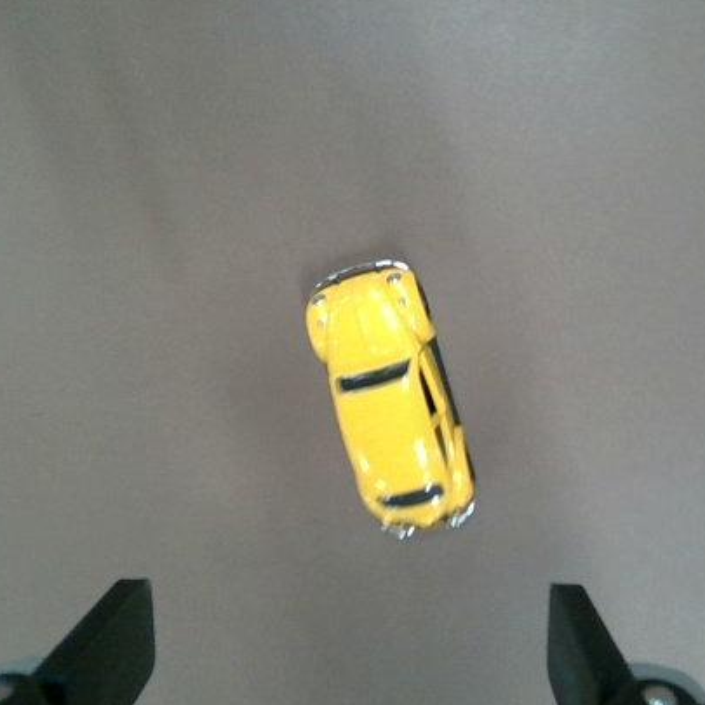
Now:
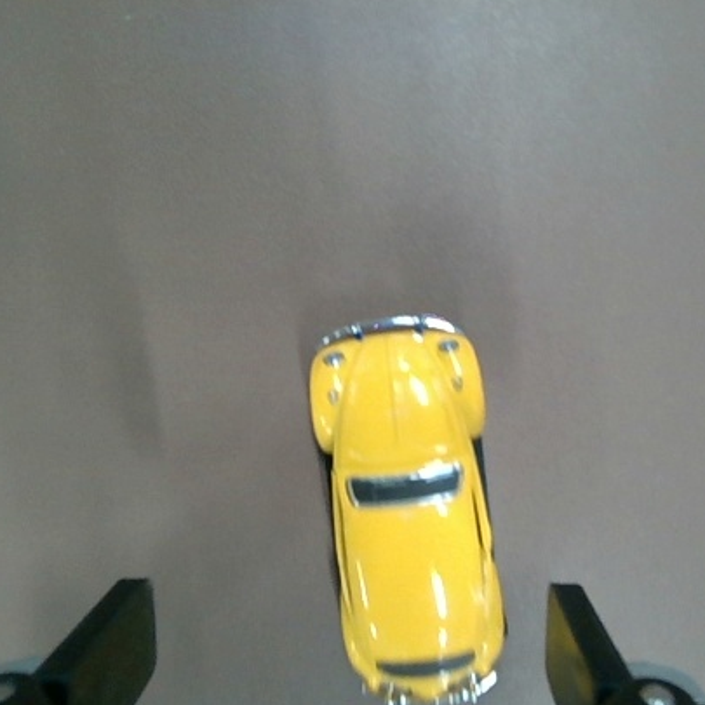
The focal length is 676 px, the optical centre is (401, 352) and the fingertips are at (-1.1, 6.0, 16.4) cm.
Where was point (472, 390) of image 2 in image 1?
[414, 306]
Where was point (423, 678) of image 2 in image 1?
[412, 506]
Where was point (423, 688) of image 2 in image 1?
[419, 518]
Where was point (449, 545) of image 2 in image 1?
[407, 413]
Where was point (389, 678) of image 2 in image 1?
[391, 510]
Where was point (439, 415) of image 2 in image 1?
[390, 325]
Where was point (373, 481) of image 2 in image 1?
[353, 377]
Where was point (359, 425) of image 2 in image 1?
[339, 341]
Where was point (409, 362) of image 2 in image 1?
[368, 293]
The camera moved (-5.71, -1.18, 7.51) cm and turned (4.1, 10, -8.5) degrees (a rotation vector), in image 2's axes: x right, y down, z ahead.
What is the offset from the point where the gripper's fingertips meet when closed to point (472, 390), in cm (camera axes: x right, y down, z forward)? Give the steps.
In image 1: (414, 306)
Lens distortion: small
Without the rotation = (414, 306) rotated by (-4.1, -10, 8.5) degrees = (299, 348)
Shift in x = 299 - 472 = -173 px
Pixels from centre = 299 - 401 = -102 px
Depth = (focal length × move right - pixels from centre × move ahead) / shift = (676 × (-5.71) - (-102) × 7.51) / (-173) = (-3859.96 - (-766.02)) / (-173) = -3093.94 / (-173) = 17.9 cm
Right of the camera = (x - centre x) × depth / focal length = (472 - 401) × 17.9 / 676 = 1.9 cm
Down from the camera = (y - centre y) × depth / focal length = (390 - 352) × 17.9 / 676 = 1.0 cm
From the fingertips = (right, down, depth) - fingertips = (1.9, 1.0, 17.9) - (-1.1, 6.0, 16.4) = (3.0, -5.0, 1.5) cm
Is that point where the fingertips would close? no
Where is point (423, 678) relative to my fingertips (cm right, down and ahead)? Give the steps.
In image 1: (412, 506)
Lens distortion: small
Without the rotation = (412, 506) rotated by (-4.1, -10, 8.5) degrees = (265, 552)
Shift in x = 265 - 423 = -158 px
Pixels from centre = 265 - 401 = -136 px
Depth = (focal length × move right - pixels from centre × move ahead) / shift = (676 × (-5.71) - (-136) × 7.51) / (-158) = (-3859.96 - (-1021.36)) / (-158) = -2838.6 / (-158) = 18.0 cm
Right of the camera = (x - centre x) × depth / focal length = (423 - 401) × 18.0 / 676 = 0.6 cm
Down from the camera = (y - centre y) × depth / focal length = (678 - 352) × 18.0 / 676 = 8.7 cm
From the fingertips = (right, down, depth) - fingertips = (0.6, 8.7, 18.0) - (-1.1, 6.0, 16.4) = (1.7, 2.7, 1.6) cm
Is that point where the fingertips would close? no
